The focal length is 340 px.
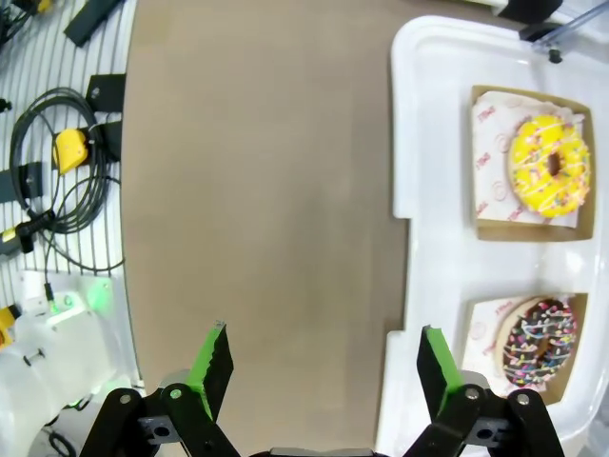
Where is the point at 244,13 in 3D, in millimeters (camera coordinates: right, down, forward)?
(-58, -211, 278)

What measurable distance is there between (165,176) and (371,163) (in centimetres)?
18.9

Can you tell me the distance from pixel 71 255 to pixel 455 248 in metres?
0.541

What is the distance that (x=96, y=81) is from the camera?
0.418 m

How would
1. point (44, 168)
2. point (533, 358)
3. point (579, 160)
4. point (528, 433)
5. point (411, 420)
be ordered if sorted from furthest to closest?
point (44, 168)
point (411, 420)
point (533, 358)
point (579, 160)
point (528, 433)

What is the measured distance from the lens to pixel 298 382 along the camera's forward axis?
0.321 meters

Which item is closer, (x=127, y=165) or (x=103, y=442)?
(x=103, y=442)

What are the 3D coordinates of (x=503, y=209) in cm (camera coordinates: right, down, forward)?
(18.4, -2.4, 28.4)

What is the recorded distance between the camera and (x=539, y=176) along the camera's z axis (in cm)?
24.7

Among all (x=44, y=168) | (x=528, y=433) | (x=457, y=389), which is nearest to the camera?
(x=528, y=433)

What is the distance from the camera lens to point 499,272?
0.292 metres

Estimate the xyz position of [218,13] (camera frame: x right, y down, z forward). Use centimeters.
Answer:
(-8.4, -21.5, 27.9)

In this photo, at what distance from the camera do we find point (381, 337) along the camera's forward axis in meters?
0.311

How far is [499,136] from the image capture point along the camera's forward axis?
0.275 meters

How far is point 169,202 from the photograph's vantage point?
30.5 cm

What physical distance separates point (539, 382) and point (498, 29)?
340 mm

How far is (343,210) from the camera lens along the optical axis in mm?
298

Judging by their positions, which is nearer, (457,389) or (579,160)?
(457,389)

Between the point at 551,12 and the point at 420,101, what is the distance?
0.163 meters

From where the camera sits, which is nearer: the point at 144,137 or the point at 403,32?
the point at 403,32

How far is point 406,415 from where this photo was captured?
31.4 cm

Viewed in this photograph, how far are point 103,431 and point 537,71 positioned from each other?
40.4cm

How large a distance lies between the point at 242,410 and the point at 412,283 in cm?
21.9
